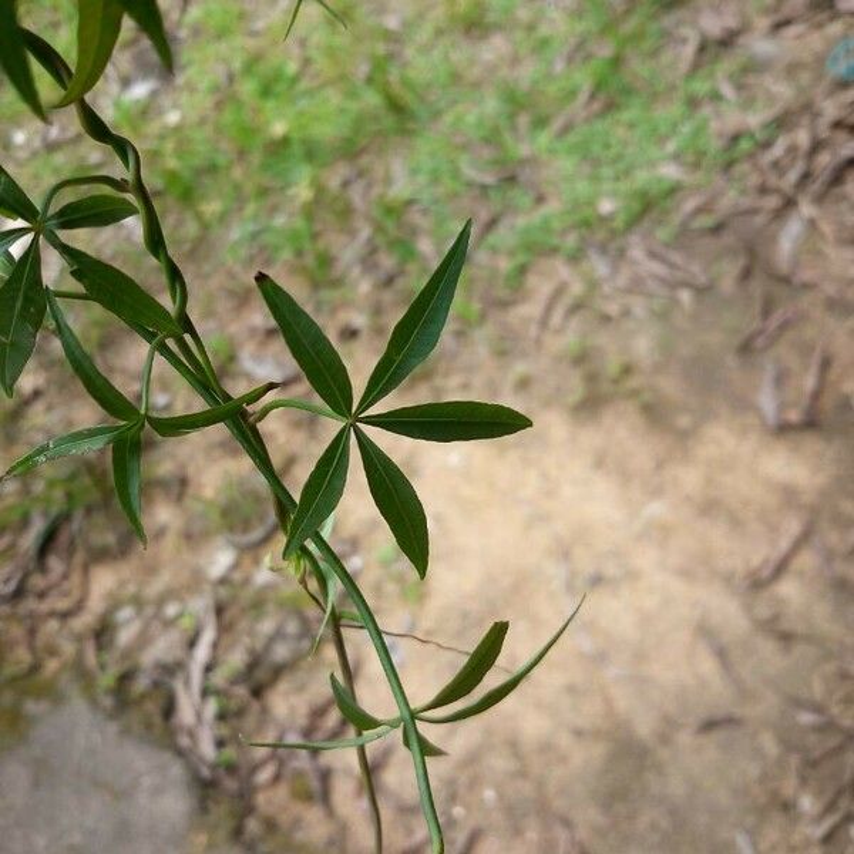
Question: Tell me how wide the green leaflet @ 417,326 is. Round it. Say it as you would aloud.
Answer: one centimetre

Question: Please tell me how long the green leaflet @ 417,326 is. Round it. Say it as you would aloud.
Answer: six centimetres

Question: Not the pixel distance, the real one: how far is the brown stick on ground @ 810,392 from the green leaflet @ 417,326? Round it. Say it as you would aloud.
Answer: seventy-six centimetres

